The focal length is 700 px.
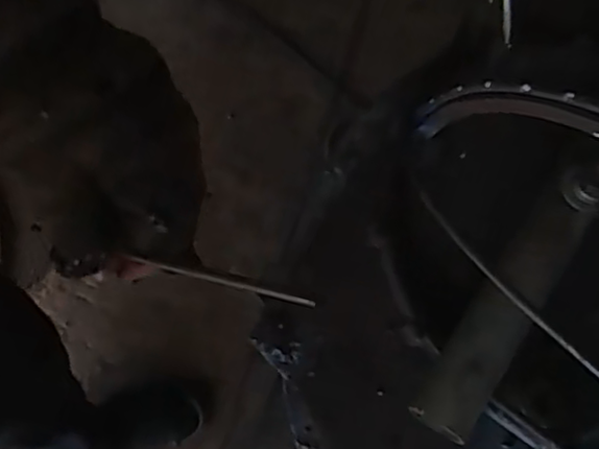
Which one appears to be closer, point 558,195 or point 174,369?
point 558,195

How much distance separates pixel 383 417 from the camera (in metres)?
0.371

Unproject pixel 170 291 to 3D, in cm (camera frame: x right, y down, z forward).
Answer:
(-21.7, 11.5, 121.9)

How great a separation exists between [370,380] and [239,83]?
116.4cm

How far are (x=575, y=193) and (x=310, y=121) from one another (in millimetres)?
1065

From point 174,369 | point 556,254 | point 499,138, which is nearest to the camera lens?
point 556,254

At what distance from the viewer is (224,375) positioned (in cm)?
119.3

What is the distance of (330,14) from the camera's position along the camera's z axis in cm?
161.1

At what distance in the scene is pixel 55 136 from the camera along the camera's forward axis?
1.076 feet

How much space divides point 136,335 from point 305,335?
885 millimetres

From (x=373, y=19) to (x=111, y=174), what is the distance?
51.74 inches

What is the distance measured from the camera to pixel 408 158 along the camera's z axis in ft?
1.293

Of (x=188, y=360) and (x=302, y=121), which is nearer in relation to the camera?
(x=188, y=360)

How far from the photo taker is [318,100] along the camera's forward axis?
1.405 meters

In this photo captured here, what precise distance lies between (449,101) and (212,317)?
0.896 meters

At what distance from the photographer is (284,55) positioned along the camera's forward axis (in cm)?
144.8

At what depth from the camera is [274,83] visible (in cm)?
144.2

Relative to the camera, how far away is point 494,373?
34.1cm

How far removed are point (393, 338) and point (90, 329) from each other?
0.944 metres

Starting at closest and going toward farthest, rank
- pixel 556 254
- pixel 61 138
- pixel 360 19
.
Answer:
1. pixel 61 138
2. pixel 556 254
3. pixel 360 19

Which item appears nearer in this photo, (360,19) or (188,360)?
(188,360)

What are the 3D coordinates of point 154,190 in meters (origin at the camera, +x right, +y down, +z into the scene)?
(-0.066, -0.015, 0.334)

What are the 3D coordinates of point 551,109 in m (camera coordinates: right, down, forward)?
(0.120, -0.055, 0.327)
